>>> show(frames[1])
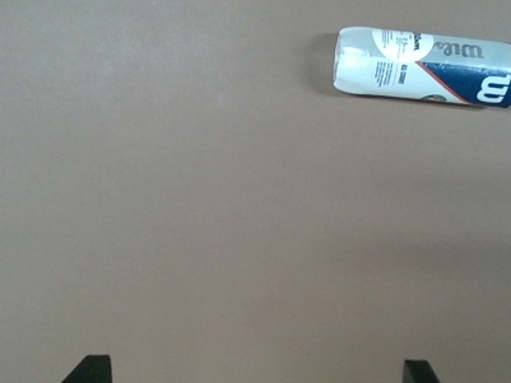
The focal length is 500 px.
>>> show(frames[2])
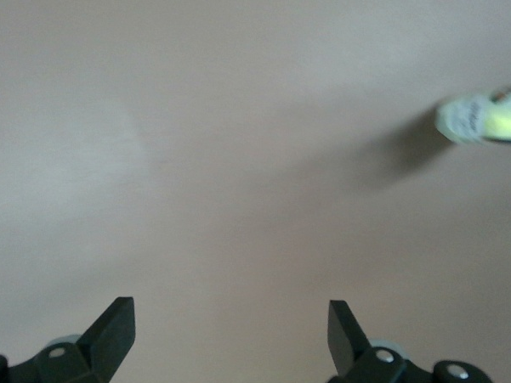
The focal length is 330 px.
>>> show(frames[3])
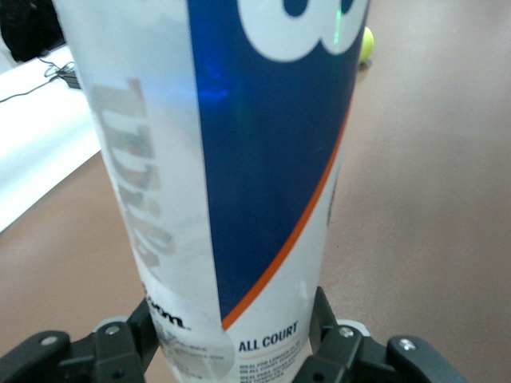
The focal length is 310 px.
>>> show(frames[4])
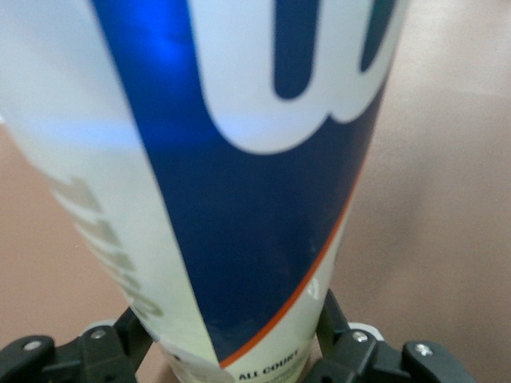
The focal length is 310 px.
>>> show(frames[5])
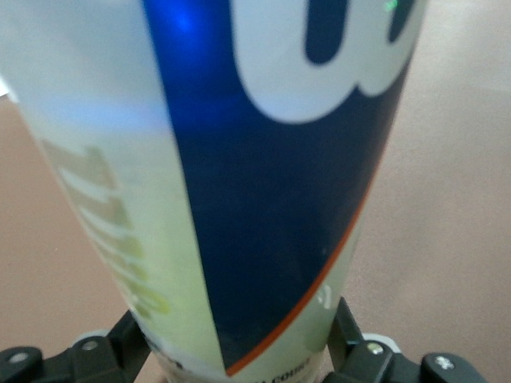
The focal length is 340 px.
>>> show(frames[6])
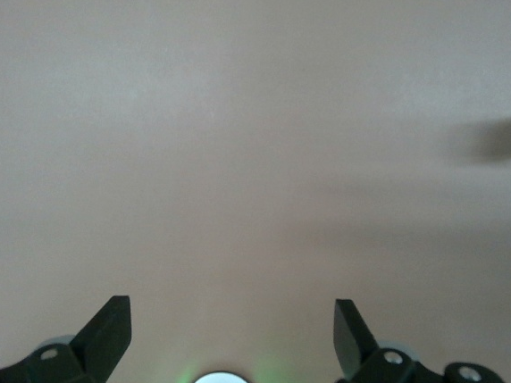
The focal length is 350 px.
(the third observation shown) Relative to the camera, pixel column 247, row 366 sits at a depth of 0.111 m.
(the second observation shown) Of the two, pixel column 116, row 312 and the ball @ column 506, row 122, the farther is the ball @ column 506, row 122.
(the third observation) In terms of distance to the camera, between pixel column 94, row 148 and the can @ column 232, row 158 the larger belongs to pixel column 94, row 148.
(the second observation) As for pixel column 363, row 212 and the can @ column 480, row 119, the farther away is pixel column 363, row 212.
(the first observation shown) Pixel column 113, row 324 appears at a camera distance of 0.697 m.
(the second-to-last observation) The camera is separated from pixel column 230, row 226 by 0.071 m.
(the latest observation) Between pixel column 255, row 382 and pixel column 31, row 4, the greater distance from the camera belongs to pixel column 255, row 382.
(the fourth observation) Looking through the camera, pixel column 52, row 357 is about 0.102 m away.
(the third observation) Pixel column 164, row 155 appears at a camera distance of 0.064 m.
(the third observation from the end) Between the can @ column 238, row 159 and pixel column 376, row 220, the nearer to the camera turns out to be the can @ column 238, row 159.
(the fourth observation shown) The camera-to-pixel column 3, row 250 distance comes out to 0.233 m.
